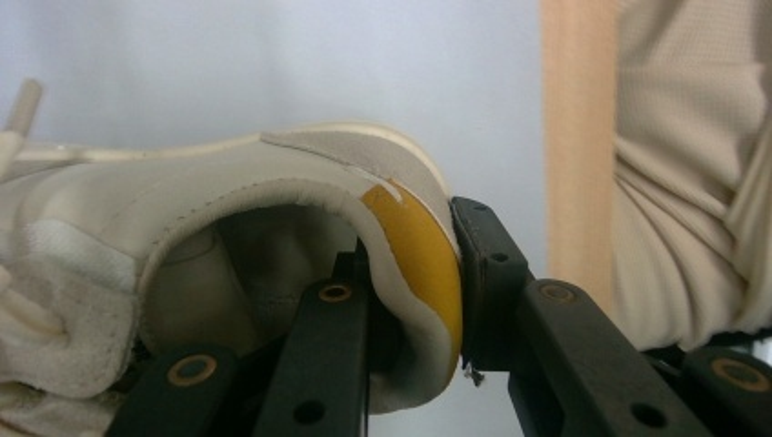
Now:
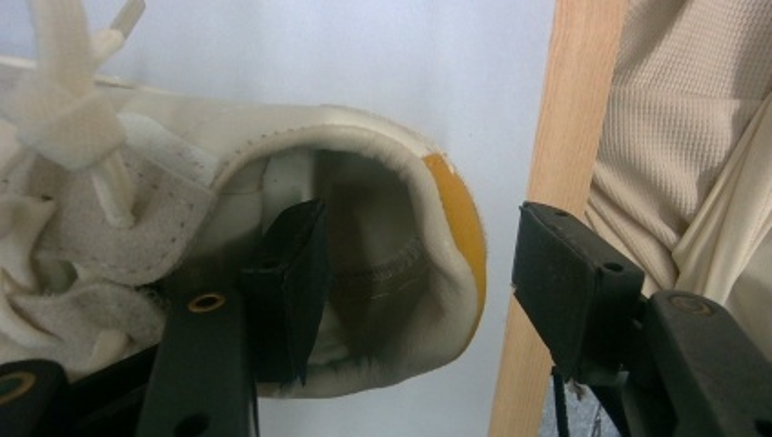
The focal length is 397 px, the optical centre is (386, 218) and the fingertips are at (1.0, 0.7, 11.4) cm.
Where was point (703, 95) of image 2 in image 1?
[728, 63]
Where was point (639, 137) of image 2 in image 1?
[667, 114]
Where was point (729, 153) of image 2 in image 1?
[765, 118]
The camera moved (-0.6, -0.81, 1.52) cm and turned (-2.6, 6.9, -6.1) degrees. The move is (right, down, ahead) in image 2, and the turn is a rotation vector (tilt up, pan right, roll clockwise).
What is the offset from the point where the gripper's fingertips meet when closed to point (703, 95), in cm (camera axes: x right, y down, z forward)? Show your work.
Match in image 1: (728, 63)
Lens distortion: small
Corrected for the turn = (728, 63) rotated by (2.6, -6.9, 6.1) degrees = (670, 89)
Parallax in x = 670 - 703 = -33 px
Pixels from centre = 670 - 386 = 284 px
Depth = (focal length · move right - pixels from centre · move ahead) / parallax = (397 · (-0.6) - 284 · 1.52) / (-33) = (-238.2 - 431.68) / (-33) = -669.88 / (-33) = 20.3 cm
Right of the camera ≈ 16.4 cm
Down from the camera ≈ -6.4 cm
Offset = (right, down, depth) - fingertips = (16.4, -6.4, 20.3) - (1.0, 0.7, 11.4) = (15.4, -7.1, 8.9) cm
Would closing now pinch that exact spot? no
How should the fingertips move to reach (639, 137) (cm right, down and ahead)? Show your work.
Match in image 1: (667, 114)
Lens distortion: small
Corrected for the turn = (667, 114) rotated by (2.6, -6.9, 6.1) degrees = (613, 129)
Parallax in x = 613 - 639 = -26 px
Pixels from centre = 613 - 386 = 227 px
Depth = (focal length · move right - pixels from centre · move ahead) / parallax = (397 · (-0.6) - 227 · 1.52) / (-26) = (-238.2 - 345.04) / (-26) = -583.24 / (-26) = 22.4 cm
Right of the camera ≈ 14.5 cm
Down from the camera ≈ -4.7 cm
Offset = (right, down, depth) - fingertips = (14.5, -4.7, 22.4) - (1.0, 0.7, 11.4) = (13.5, -5.4, 11.0) cm
Would closing now pinch that exact spot? no
